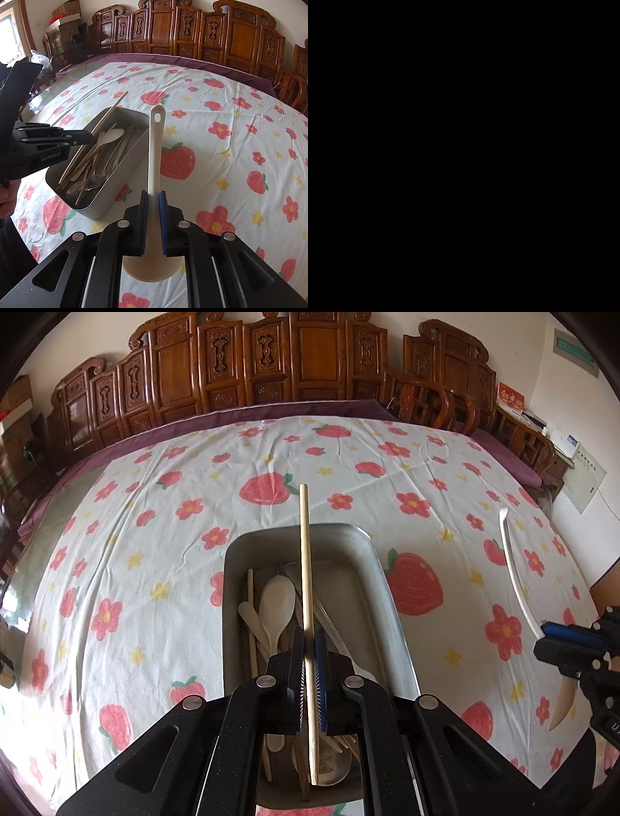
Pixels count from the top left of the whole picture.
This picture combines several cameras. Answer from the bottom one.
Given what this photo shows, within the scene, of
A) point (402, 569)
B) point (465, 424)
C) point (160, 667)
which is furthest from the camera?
point (465, 424)

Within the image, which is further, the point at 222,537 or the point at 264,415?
the point at 264,415

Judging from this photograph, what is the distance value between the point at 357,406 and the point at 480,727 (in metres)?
1.16

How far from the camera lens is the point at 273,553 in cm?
22.3

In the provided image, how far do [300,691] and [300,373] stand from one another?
124.0cm

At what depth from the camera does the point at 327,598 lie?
0.736 feet

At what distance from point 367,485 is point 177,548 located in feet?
0.91

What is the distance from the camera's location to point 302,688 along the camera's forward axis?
0.08m

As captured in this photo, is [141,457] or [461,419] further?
[461,419]

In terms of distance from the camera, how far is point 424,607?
0.22 meters

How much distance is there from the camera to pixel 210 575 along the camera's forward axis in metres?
0.24

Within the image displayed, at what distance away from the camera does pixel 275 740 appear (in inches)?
5.95

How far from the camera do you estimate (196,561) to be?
24.7cm

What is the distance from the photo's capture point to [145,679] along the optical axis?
0.17 metres

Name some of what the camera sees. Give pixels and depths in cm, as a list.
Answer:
- metal tray (387, 591): 16.8 cm
- long wooden chopstick (305, 561): 14.2 cm

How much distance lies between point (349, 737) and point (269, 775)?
0.231 ft

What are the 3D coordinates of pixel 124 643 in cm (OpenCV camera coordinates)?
(-19.5, 7.2, 18.7)

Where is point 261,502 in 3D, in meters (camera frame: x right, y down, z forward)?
(-0.064, -0.097, 0.301)
